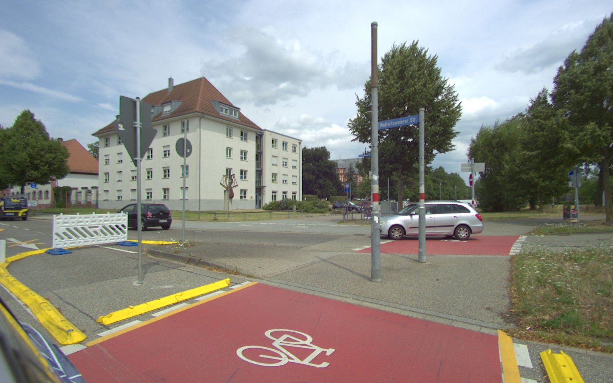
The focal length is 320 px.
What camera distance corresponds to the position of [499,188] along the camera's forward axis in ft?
121

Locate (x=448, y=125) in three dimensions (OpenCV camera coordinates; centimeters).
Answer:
(906, -389, 1967)

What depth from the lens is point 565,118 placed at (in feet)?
56.8

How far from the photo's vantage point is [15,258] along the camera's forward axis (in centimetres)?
832

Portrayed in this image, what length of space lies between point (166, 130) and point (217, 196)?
10.8 metres

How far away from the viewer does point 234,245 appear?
35.0ft

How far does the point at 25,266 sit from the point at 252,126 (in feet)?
132

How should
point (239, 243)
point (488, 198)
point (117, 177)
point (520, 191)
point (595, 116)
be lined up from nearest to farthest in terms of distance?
point (239, 243) → point (595, 116) → point (520, 191) → point (488, 198) → point (117, 177)

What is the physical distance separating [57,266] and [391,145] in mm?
19286

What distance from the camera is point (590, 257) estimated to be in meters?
6.88

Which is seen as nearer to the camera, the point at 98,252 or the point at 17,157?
the point at 98,252

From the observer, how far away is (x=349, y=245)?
10.5 metres

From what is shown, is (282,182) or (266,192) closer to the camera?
(266,192)

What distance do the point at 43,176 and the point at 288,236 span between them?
3578 centimetres

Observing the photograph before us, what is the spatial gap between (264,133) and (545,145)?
3689 cm

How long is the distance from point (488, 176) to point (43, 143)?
162 ft

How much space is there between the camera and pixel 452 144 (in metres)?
21.8

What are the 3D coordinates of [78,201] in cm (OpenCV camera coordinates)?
(-4455, 209, 6355)

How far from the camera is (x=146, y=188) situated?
4354 centimetres

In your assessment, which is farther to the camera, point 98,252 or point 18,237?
point 18,237

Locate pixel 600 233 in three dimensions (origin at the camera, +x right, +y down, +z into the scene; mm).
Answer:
(13631, 1929, 14548)

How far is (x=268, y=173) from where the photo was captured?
1959 inches

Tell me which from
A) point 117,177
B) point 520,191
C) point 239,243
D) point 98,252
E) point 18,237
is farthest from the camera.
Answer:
point 117,177
